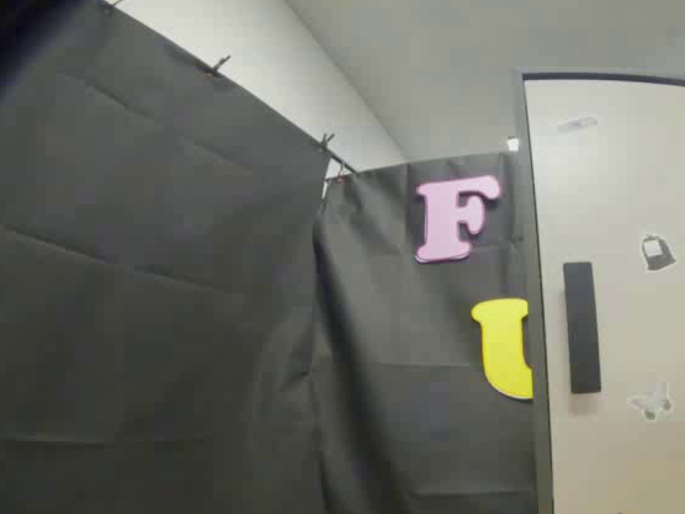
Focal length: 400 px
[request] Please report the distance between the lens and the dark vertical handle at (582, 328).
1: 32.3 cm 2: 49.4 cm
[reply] 1
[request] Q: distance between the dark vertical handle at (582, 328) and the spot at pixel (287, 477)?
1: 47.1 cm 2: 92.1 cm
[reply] 2
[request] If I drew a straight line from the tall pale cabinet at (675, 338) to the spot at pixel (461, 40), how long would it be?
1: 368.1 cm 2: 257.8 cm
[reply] 2
